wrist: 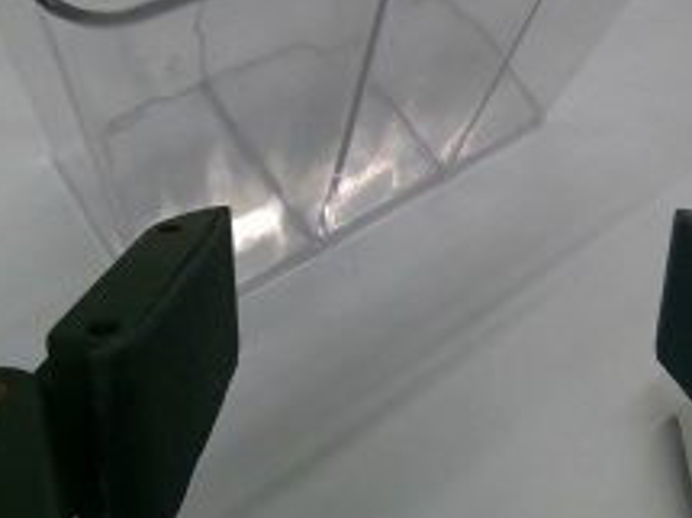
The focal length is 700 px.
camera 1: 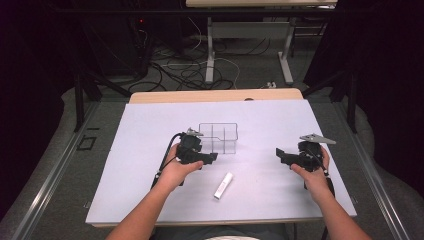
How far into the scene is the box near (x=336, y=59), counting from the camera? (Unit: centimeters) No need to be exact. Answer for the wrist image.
10 centimetres
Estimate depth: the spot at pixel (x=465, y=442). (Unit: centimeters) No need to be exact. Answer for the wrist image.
16 centimetres
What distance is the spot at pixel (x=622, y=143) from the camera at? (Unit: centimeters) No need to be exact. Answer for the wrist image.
21 centimetres
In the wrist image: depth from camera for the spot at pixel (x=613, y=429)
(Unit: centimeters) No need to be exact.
17 centimetres
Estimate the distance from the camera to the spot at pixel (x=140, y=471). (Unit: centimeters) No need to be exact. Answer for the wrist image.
8 centimetres
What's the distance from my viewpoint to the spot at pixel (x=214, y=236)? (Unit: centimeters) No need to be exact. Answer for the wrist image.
9 centimetres
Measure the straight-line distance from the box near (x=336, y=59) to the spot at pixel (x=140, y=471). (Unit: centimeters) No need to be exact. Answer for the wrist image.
6 centimetres
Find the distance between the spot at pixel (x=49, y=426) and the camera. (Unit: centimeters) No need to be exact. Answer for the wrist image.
7 centimetres
